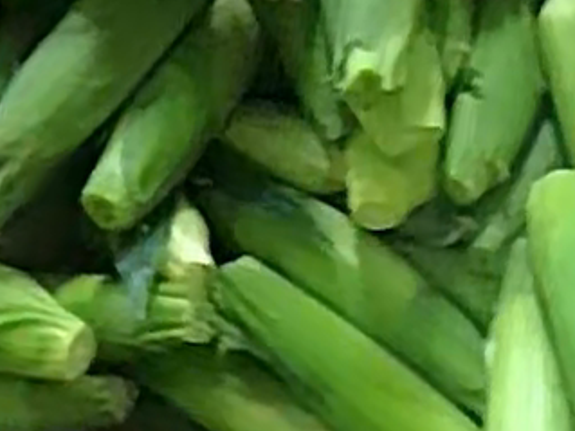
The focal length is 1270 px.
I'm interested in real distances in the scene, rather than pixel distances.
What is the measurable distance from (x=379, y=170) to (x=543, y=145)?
0.380 feet

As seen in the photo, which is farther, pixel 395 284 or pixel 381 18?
pixel 395 284

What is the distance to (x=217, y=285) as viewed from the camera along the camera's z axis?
0.72 m

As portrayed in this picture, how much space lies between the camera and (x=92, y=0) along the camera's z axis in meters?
0.74

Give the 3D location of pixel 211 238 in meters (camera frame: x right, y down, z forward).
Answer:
(-0.045, 0.014, 0.776)

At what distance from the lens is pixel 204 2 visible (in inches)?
29.49

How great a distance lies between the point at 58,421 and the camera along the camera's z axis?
2.477ft

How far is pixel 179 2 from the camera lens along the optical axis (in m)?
0.71

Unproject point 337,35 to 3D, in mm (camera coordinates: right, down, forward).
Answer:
(27, -95, 673)

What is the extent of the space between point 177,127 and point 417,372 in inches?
7.89

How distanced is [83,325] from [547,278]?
0.26 metres

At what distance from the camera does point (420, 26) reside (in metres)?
0.76

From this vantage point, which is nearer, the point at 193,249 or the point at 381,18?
the point at 381,18

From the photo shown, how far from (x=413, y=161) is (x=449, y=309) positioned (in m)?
0.09

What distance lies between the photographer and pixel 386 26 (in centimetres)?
65.3

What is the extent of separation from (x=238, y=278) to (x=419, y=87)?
14.7 cm

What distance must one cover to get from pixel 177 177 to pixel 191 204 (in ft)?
0.08

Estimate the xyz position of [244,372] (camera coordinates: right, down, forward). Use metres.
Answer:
(-0.025, 0.092, 0.748)

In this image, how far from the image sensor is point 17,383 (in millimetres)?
763

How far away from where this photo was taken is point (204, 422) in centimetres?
76.4
